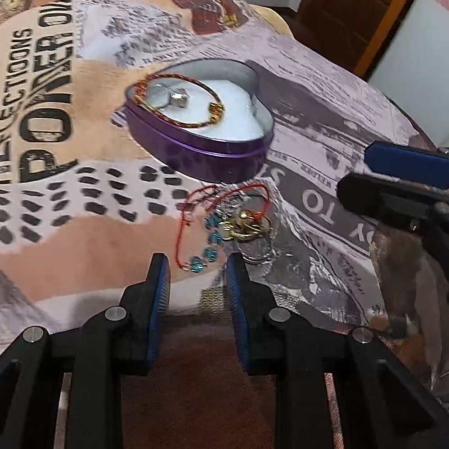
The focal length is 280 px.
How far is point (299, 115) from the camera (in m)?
0.22
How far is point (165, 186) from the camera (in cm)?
16.9
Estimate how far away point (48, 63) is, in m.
0.21
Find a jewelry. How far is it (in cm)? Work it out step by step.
Pixel: (217, 109)
Edge pixels: (135, 84), (223, 116)
Size in pixels = √((223 - 135)² + (116 - 84)²) = 94 px
Actual size ≈ 6.2 cm
Distance = focal length · actual size / size in pixels = 280 · 6.2 / 94 = 18.5 cm
